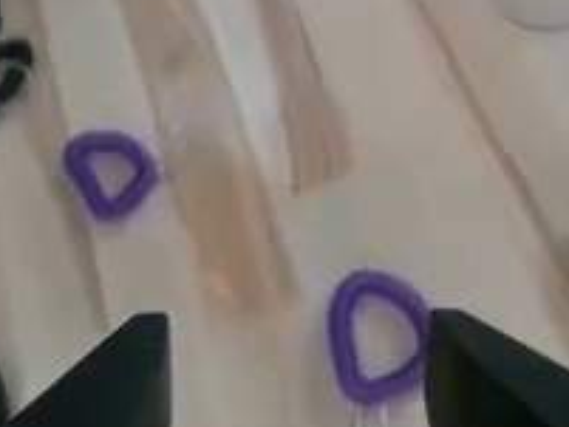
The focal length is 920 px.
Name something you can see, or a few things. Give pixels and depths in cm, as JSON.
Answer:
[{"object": "purple keychain", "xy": [380, 335], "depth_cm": 38.0}]

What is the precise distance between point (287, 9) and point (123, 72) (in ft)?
0.297

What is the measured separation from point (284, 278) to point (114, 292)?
80mm

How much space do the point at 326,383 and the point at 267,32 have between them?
0.182m

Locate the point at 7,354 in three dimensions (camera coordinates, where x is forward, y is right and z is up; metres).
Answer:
(0.421, -0.129, -0.066)

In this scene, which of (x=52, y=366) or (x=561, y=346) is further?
(x=52, y=366)

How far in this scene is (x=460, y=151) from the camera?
0.406 m

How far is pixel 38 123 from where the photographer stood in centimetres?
47.6

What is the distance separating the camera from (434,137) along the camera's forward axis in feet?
1.354

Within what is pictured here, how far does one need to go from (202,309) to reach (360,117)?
0.114 m

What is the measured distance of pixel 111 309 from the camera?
1.369 ft

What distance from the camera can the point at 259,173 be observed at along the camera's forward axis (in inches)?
16.82

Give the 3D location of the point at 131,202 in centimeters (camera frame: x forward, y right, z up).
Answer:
(43.6, -7.3, 0.5)

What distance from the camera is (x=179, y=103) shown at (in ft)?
1.499

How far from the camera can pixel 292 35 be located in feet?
1.499

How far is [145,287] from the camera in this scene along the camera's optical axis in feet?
1.371

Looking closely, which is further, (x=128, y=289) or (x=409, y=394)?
(x=128, y=289)

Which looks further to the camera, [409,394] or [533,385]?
[409,394]
